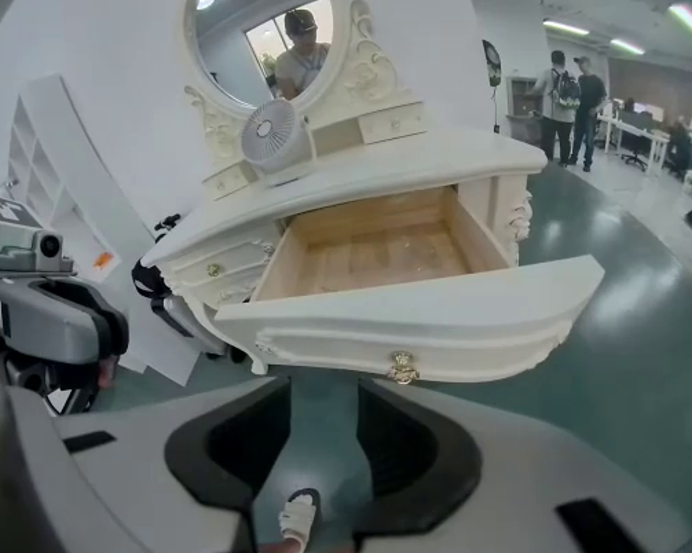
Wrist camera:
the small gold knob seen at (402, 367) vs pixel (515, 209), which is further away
Pixel (515, 209)
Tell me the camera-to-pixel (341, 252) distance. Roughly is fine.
41 centimeters
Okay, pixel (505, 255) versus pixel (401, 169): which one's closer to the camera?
Pixel (505, 255)
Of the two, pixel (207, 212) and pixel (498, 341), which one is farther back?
Pixel (207, 212)
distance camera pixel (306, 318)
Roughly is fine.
18 centimeters
